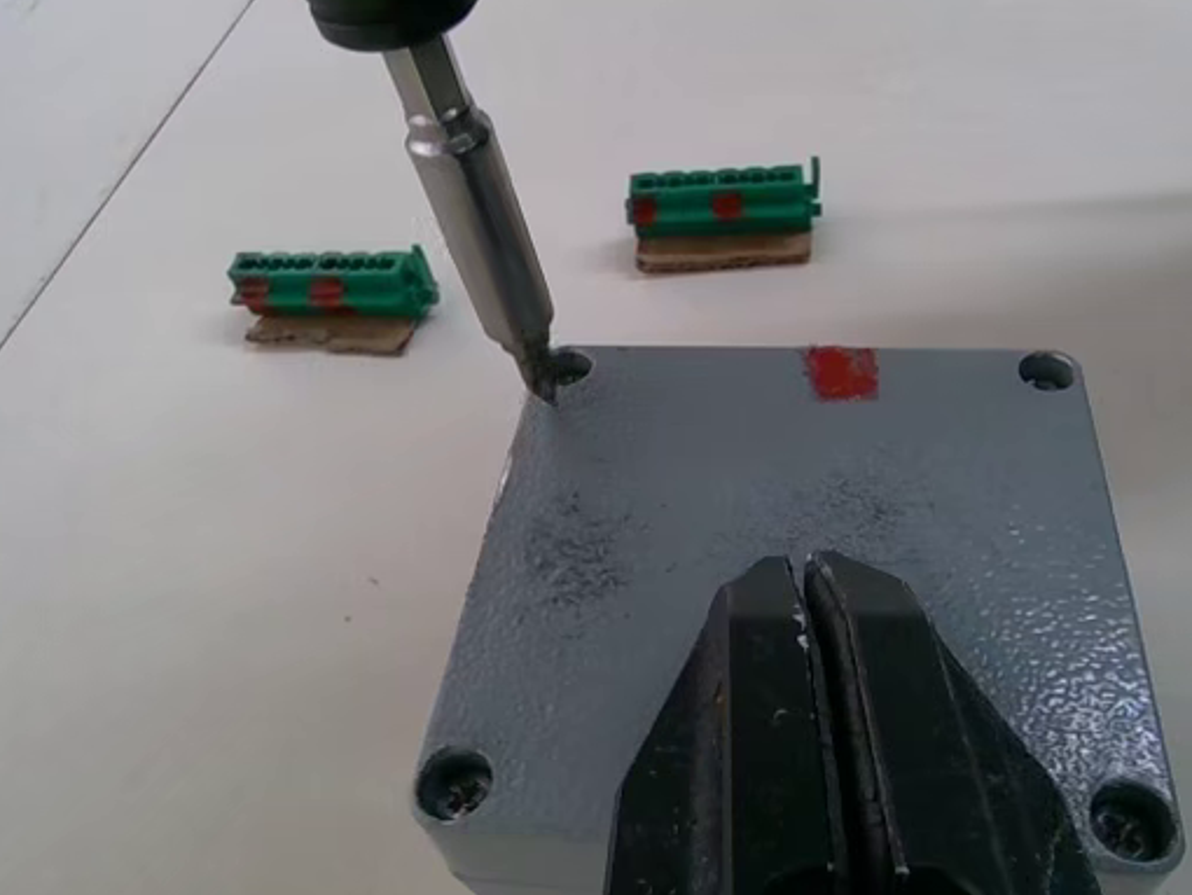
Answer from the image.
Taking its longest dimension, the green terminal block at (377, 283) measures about 4.5 centimetres.
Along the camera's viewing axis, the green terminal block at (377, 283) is 20.3 centimetres out.
